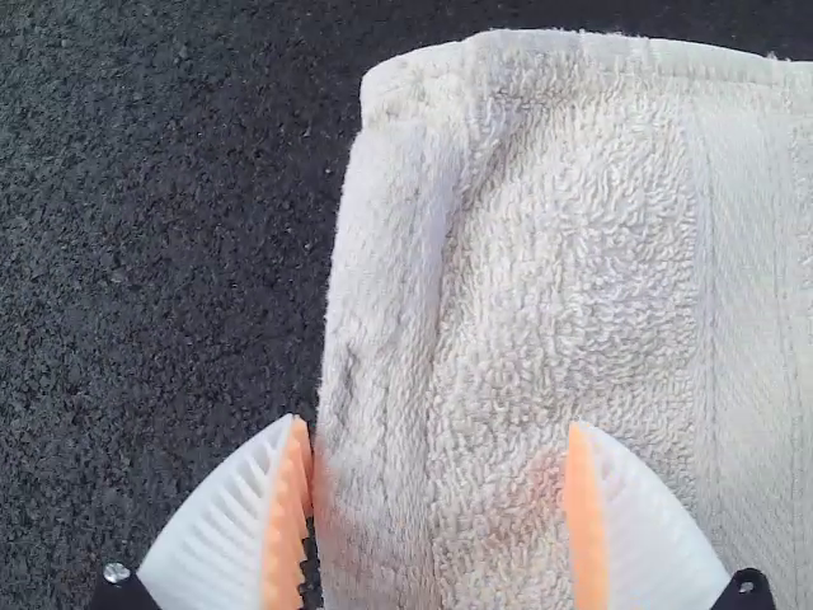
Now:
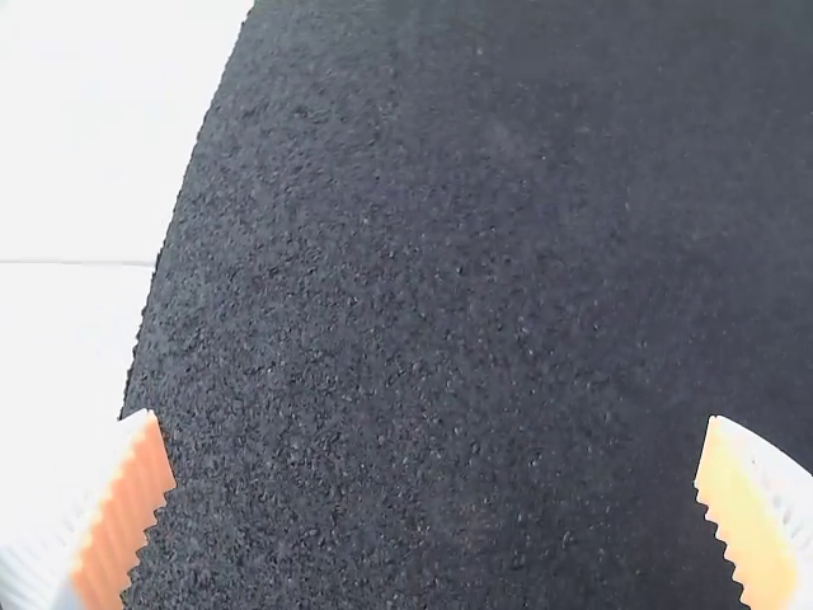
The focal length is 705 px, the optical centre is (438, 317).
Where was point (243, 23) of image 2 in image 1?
out of view
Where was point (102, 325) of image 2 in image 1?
out of view
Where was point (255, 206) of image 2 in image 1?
out of view
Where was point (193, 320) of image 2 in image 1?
out of view
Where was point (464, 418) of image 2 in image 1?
out of view
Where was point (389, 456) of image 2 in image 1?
out of view
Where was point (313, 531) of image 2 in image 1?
out of view
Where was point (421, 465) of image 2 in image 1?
out of view
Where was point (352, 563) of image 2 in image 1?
out of view
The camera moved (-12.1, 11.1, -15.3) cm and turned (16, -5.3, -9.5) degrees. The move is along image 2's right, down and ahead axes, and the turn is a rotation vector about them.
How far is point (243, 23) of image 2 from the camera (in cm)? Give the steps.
Match in image 1: out of view, so can't triangulate
Estimated depth: about 30.9 cm
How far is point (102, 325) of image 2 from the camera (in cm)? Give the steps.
Match in image 1: out of view, so can't triangulate
Estimated depth: about 25.0 cm
